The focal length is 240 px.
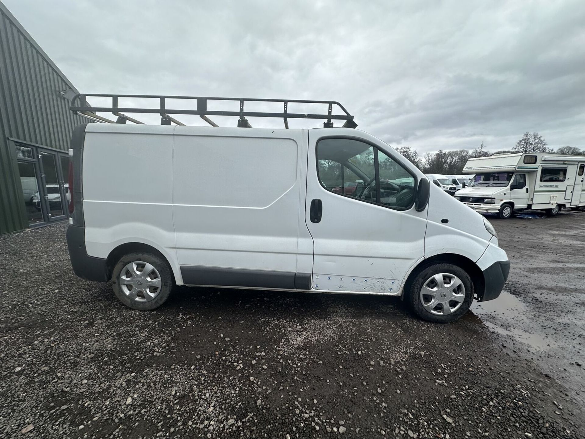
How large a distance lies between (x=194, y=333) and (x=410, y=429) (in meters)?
2.10

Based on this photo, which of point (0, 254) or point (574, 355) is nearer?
point (574, 355)

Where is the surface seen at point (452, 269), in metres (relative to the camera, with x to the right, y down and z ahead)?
(1.83, 0.57, 2.75)

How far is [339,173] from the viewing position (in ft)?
8.78

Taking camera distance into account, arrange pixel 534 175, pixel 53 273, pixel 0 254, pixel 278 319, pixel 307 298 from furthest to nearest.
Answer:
pixel 534 175, pixel 0 254, pixel 53 273, pixel 307 298, pixel 278 319

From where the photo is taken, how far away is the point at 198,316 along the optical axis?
289cm

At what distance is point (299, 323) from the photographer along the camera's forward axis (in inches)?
111

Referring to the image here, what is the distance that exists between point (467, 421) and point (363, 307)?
5.01ft

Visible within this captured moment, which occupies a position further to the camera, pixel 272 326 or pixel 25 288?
pixel 25 288

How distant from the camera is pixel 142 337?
2.51 metres

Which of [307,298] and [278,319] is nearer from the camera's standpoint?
[278,319]

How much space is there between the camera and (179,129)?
8.88 feet

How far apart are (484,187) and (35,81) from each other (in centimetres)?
1863

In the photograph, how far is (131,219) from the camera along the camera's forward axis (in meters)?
2.81

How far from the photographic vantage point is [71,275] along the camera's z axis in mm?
4039

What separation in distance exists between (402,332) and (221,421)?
79.5 inches

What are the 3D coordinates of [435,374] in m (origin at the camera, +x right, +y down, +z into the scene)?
(1.28, 1.39, 2.15)

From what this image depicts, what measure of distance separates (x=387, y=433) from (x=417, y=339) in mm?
1182

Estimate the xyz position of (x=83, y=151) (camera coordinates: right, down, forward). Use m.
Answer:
(-2.39, -0.78, 2.75)

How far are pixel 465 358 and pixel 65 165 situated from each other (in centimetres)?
1334

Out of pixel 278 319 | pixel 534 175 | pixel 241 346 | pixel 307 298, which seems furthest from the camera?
pixel 534 175

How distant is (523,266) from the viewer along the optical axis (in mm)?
4973

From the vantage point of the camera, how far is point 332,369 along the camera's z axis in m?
2.17
